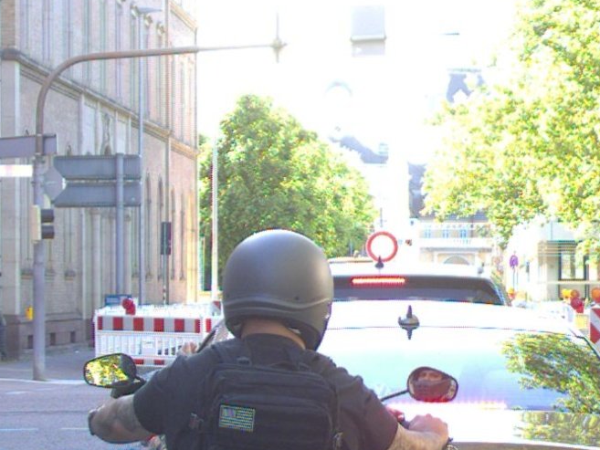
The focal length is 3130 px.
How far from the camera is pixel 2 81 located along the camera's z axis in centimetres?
5847

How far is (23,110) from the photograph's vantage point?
60.9 m

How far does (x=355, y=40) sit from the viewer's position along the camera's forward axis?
5206 centimetres

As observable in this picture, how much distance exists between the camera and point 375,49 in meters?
52.0

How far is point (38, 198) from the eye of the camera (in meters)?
61.2

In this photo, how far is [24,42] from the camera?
200 feet

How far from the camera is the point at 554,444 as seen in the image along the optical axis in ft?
32.3

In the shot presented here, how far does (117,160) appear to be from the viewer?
214 feet

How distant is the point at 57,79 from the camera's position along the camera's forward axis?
208ft
